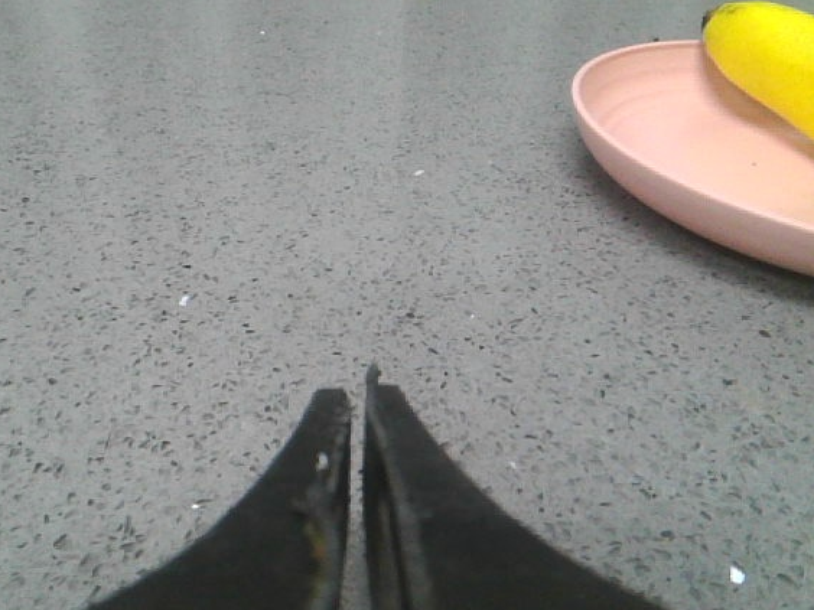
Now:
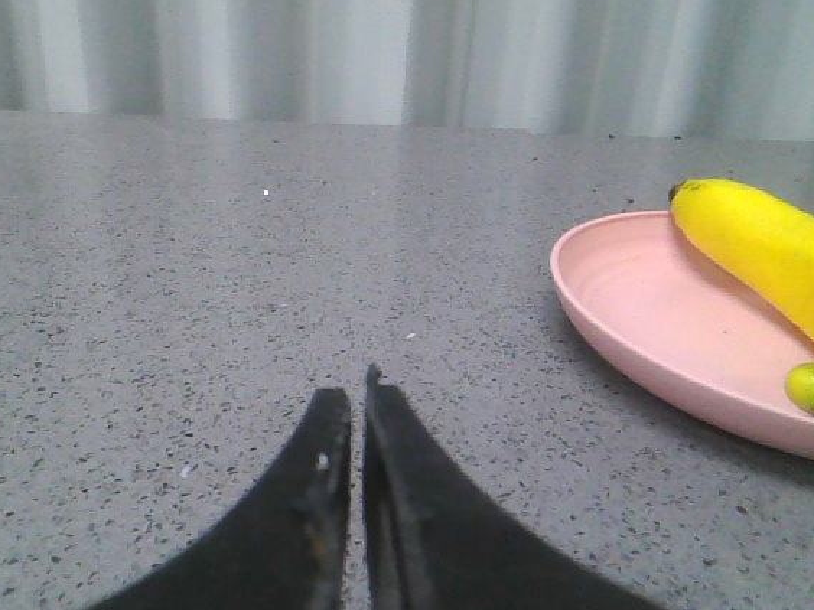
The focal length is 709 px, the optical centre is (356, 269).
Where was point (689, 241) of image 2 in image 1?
[720, 72]
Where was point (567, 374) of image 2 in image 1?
[584, 207]
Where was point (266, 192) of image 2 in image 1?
[262, 32]
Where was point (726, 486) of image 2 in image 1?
[749, 312]
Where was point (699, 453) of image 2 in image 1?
[721, 281]
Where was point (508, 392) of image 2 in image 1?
[522, 226]
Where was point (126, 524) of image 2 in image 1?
[124, 349]
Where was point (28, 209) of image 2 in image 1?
[7, 50]
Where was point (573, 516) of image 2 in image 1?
[588, 341]
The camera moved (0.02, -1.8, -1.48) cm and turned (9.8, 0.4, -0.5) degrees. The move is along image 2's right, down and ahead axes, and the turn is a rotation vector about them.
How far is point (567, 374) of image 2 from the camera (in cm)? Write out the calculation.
Match in image 1: (584, 207)
Lens distortion: small
Without the rotation = (584, 207) rotated by (-9.8, -0.4, 0.5) degrees = (579, 331)
Disparity in y = 331 − 374 = -43 px
Pixels from centre = 331 − 269 = 62 px
Depth = (focal length × move down − pixels from centre × move ahead) ÷ disparity = (709 × (-1.8) − 62 × (-1.48)) ÷ (-43) = (-1276.2 − (-91.76)) ÷ (-43) = -1184.44 ÷ (-43) = 27.5 cm
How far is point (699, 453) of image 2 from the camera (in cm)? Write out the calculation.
Match in image 1: (721, 281)
Lens distortion: small
Without the rotation = (721, 281) rotated by (-9.8, -0.4, 0.5) degrees = (721, 407)
Disparity in y = 407 − 453 = -46 px
Pixels from centre = 407 − 269 = 138 px
Depth = (focal length × move down − pixels from centre × move ahead) ÷ disparity = (709 × (-1.8) − 138 × (-1.48)) ÷ (-46) = (-1276.2 − (-204.24)) ÷ (-46) = -1071.96 ÷ (-46) = 23.3 cm
